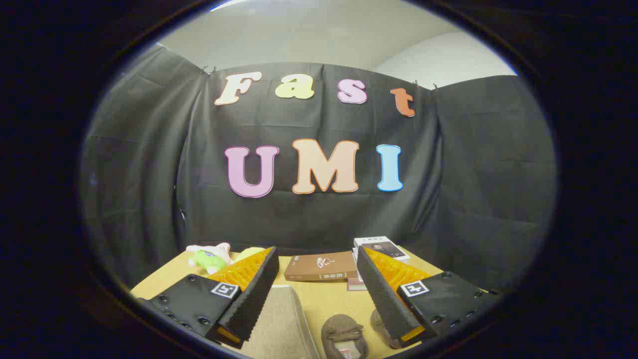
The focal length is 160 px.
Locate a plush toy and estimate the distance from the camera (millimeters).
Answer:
(209,257), 442 millimeters

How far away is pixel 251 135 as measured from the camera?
0.800 meters

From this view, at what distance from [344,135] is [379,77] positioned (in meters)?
0.709

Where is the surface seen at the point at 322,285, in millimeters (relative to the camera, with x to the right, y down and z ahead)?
(-3, 412, 484)

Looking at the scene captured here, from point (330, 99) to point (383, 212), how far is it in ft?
2.805

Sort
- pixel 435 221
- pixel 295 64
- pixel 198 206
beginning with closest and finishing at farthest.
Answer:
pixel 198 206 → pixel 295 64 → pixel 435 221

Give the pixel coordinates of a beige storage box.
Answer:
[279,324]

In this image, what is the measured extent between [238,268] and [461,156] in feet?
4.323

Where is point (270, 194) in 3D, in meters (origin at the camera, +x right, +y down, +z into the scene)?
(-0.279, 0.053, 0.833)

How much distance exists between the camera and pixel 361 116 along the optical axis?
90.2 centimetres

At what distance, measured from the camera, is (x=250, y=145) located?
80.2cm

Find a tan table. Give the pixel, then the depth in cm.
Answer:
(319, 299), 40.2 cm

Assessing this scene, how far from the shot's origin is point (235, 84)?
755mm

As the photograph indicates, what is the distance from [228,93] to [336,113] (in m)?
0.724

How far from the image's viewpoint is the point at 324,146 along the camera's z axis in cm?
87.4

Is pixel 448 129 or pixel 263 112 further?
pixel 448 129

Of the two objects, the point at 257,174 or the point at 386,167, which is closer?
the point at 257,174

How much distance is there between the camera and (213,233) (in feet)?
2.462

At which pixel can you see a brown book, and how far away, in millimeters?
(321, 268), 533 millimeters

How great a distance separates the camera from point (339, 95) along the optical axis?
2.869 ft

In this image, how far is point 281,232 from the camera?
0.845 meters
